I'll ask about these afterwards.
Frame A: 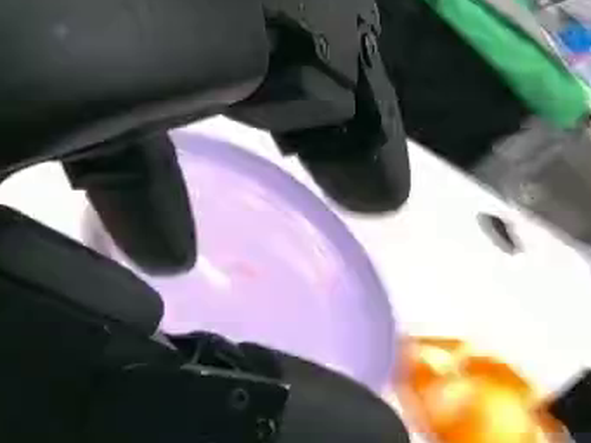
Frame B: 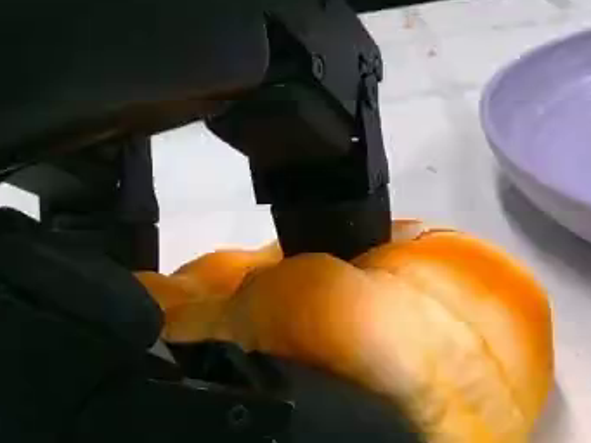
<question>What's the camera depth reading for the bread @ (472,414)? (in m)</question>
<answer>0.111</answer>
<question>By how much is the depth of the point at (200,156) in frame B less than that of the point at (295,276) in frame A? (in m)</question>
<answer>0.124</answer>
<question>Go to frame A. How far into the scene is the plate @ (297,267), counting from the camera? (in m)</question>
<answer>0.425</answer>
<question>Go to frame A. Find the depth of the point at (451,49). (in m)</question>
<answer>0.967</answer>
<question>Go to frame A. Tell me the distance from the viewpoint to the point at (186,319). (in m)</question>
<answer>0.335</answer>
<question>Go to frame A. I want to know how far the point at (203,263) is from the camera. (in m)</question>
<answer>0.371</answer>
